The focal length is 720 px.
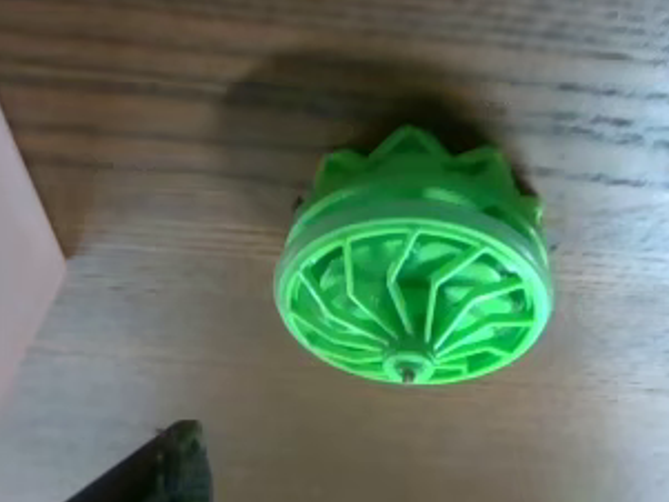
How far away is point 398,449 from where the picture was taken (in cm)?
22.5

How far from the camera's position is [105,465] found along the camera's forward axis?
0.829 ft

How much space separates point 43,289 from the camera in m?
0.164

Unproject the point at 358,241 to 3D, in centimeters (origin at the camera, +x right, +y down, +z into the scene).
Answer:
(0.5, -0.2, 12.3)

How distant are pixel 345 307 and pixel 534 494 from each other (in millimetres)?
143

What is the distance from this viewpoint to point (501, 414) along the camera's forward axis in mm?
204

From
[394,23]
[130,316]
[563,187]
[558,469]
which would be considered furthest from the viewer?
[558,469]

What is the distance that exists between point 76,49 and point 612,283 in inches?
4.69

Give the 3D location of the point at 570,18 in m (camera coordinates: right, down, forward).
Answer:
(0.039, -0.038, 0.112)

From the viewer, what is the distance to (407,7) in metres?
0.116

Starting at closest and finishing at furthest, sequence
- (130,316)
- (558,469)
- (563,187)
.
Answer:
(563,187) < (130,316) < (558,469)

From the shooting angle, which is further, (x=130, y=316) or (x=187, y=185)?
(x=130, y=316)

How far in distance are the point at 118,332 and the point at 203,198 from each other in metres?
0.057

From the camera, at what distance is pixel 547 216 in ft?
0.477

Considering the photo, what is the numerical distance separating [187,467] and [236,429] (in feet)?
0.448

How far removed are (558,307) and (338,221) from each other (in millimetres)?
71

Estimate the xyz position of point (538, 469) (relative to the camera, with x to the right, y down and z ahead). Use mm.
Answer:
(65, 69, 226)

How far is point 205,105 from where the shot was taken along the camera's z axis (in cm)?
13.7

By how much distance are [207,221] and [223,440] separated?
0.097 metres

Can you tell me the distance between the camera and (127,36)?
0.128 metres

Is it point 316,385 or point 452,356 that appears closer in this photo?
point 452,356

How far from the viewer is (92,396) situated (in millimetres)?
220

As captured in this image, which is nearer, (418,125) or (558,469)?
(418,125)
